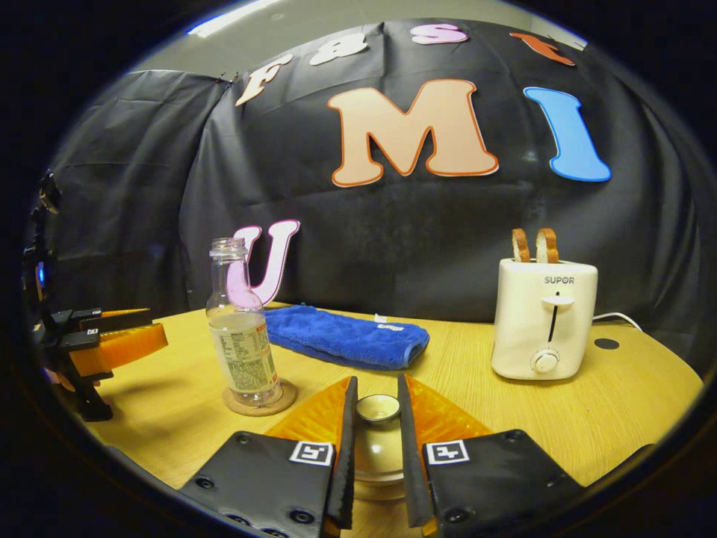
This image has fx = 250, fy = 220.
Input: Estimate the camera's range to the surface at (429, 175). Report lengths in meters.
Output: 0.477 m.
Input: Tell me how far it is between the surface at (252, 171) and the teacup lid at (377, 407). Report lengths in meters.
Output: 0.813 m.
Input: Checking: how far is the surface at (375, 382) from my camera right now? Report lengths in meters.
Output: 0.281 m.
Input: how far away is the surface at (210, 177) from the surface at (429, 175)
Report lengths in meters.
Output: 0.803 m.
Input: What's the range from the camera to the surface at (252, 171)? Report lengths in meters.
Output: 0.683 m.
